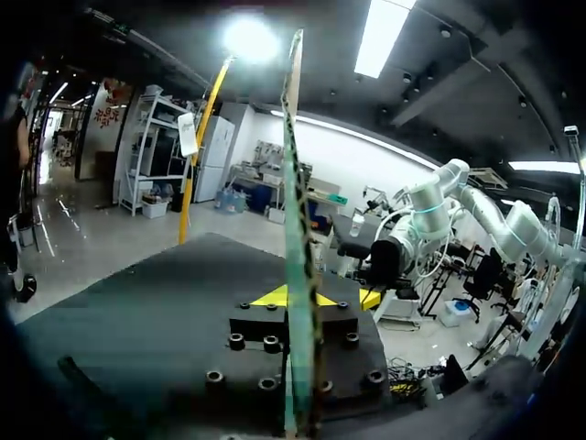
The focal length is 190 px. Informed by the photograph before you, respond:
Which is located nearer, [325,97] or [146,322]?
[146,322]

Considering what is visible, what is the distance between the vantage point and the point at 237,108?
4.288 meters

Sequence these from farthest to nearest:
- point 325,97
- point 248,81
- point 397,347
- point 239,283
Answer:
point 325,97, point 248,81, point 397,347, point 239,283

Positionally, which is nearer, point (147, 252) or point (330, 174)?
point (147, 252)

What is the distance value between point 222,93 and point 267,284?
214.90 inches

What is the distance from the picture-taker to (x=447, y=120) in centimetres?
273.7

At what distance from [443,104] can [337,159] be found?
295.1cm

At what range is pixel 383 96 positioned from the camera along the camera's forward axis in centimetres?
316.5

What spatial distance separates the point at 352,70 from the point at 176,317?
3.801 metres

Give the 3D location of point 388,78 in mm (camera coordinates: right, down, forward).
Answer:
(1644, -2392, 2459)

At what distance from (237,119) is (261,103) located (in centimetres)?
75.0

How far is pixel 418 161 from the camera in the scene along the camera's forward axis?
4.377 metres

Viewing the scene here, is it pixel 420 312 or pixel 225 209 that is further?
pixel 225 209

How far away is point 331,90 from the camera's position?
3606mm

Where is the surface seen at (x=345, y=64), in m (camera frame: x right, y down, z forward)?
(0.868, -2.561, 2.474)

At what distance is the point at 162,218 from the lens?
247.0 centimetres

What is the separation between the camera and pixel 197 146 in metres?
0.894

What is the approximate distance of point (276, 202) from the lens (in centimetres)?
459.2

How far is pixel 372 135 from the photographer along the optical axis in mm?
4188

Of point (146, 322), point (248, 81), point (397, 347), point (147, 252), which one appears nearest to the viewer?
point (146, 322)

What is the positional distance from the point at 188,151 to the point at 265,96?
439.7cm

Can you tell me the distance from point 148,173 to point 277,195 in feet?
9.590

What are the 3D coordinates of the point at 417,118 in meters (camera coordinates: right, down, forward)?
(2.807, -2.196, 3.346)
